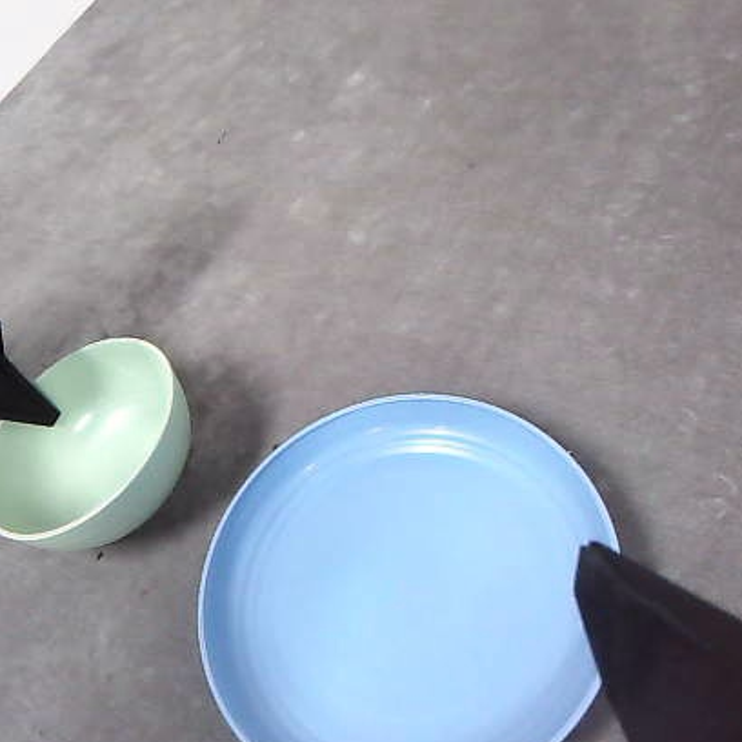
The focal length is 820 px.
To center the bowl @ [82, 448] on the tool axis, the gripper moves 122mm left and 160mm down.
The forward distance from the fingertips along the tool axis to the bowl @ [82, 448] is 363mm.
